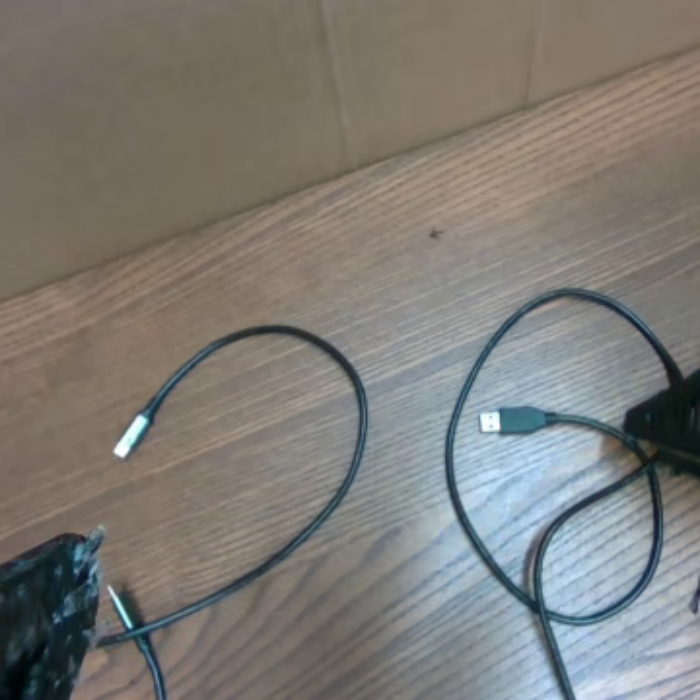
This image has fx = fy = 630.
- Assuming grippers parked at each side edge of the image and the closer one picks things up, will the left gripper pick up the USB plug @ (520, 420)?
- no
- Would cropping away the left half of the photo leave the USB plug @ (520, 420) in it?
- yes
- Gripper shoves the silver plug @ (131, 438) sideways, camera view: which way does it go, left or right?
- left
